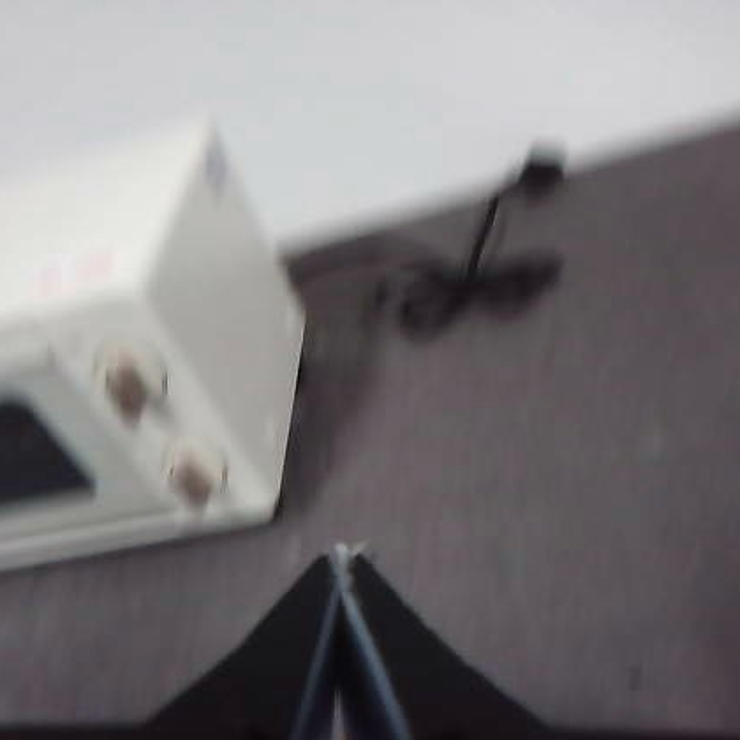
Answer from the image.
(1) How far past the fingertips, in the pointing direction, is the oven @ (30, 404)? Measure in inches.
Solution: 11.3 in.
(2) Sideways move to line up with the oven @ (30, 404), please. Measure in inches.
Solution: Left: 6.6 in.
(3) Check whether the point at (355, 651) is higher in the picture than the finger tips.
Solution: No.
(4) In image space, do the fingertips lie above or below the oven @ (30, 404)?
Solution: Below.
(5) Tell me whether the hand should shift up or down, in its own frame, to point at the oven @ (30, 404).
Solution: Down.
